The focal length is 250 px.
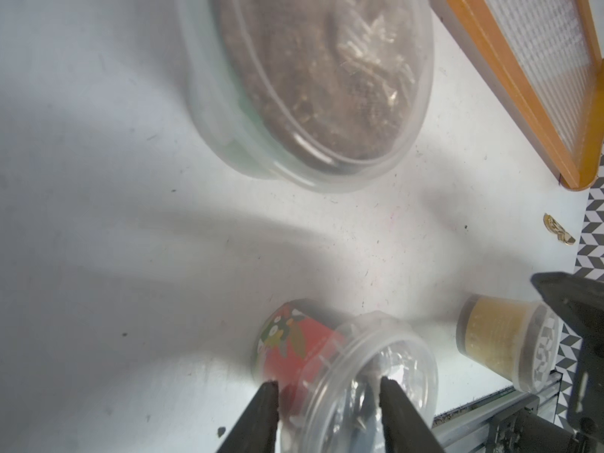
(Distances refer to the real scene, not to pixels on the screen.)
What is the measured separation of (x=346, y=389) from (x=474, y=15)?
0.224 m

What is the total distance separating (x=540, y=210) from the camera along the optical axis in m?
0.357

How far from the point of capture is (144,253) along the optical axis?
0.104m

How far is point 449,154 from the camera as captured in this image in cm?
21.5

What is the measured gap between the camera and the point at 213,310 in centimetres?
11.9

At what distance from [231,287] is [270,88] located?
0.087 m

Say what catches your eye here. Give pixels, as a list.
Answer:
- tub (371, 369)

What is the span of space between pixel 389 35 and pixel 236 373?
5.77 inches

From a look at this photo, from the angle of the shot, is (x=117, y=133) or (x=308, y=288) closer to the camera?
(x=117, y=133)

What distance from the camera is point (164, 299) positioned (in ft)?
0.354

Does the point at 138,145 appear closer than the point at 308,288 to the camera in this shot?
Yes

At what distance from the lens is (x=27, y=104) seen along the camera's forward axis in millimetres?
87

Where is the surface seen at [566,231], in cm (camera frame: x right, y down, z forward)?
(49.9, 0.7, 45.4)

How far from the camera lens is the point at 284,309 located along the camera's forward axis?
0.134 meters

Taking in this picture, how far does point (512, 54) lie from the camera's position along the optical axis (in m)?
0.202

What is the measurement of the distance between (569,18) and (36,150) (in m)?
0.518

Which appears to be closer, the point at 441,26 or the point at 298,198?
the point at 298,198

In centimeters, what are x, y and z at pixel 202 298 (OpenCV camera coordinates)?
(-4.5, 3.1, 11.6)
